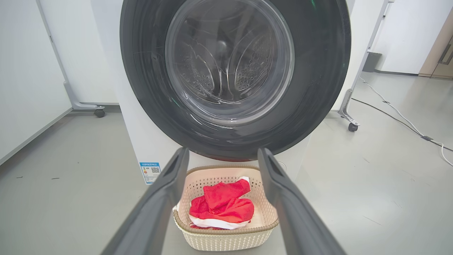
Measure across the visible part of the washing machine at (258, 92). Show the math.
True size ≈ 52.5 cm
Opposite edges: (115, 92), (339, 92)
Size in the image = 339 − 115 = 224 px
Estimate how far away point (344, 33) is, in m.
0.279
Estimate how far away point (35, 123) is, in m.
0.837
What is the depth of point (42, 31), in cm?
85.6
